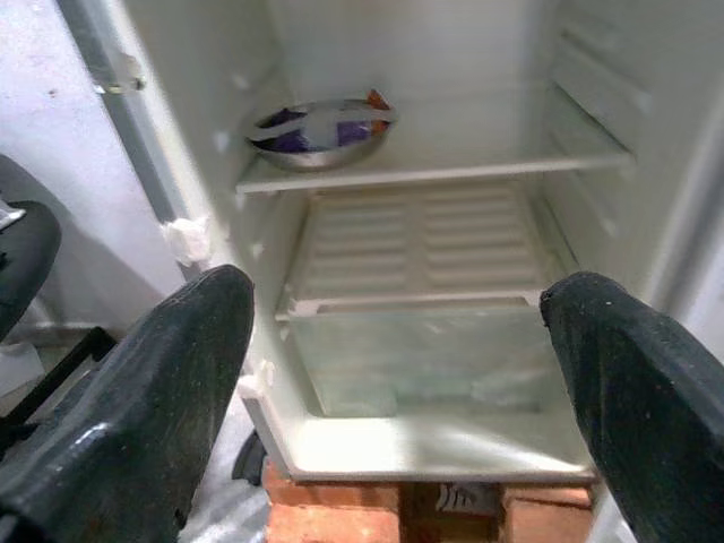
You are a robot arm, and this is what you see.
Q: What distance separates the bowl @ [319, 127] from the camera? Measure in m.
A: 0.471m
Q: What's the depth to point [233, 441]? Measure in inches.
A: 37.6in
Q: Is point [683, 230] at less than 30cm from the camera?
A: no
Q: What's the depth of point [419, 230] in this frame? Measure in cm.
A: 62.5cm
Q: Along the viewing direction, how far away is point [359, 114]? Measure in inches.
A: 18.7in
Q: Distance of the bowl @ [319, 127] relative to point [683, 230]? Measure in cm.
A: 33.9cm
